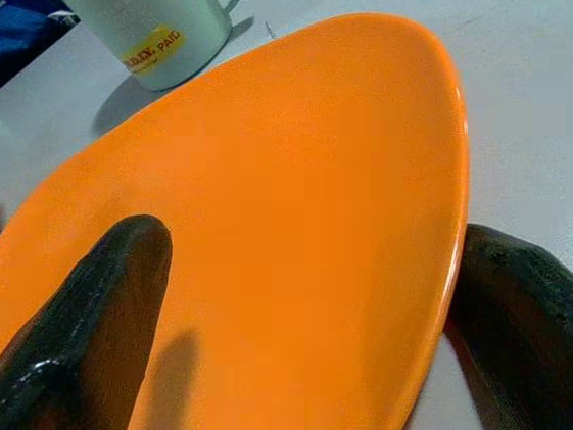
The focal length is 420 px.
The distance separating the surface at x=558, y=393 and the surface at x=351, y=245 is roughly 5.3 centimetres.
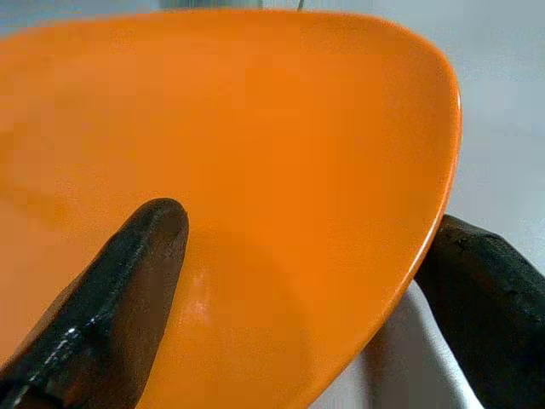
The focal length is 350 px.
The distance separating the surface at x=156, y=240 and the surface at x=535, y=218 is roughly 12.5 centimetres.
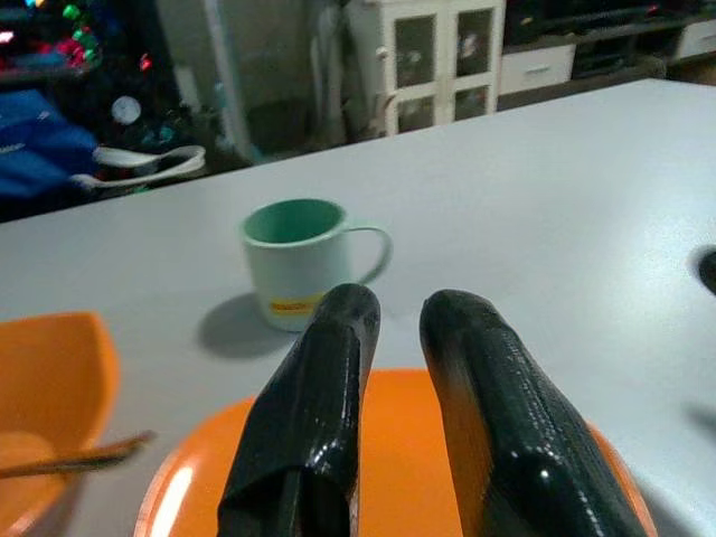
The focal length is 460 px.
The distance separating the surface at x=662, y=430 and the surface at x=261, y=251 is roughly 26.0 centimetres.
